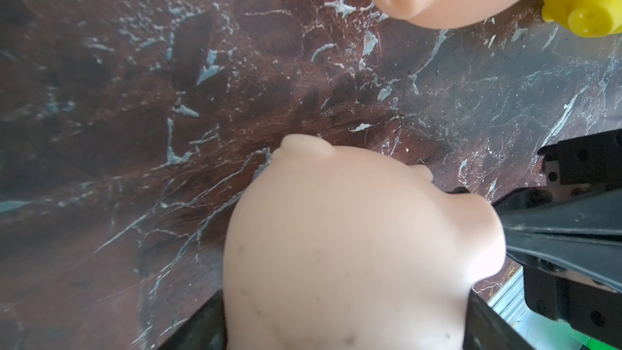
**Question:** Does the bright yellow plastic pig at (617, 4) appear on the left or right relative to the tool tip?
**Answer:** right

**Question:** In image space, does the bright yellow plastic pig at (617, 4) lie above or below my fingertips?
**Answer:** above

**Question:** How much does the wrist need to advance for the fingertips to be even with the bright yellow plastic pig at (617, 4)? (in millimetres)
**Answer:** 131

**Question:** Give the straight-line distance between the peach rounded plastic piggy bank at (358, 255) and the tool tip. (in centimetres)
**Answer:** 3.5

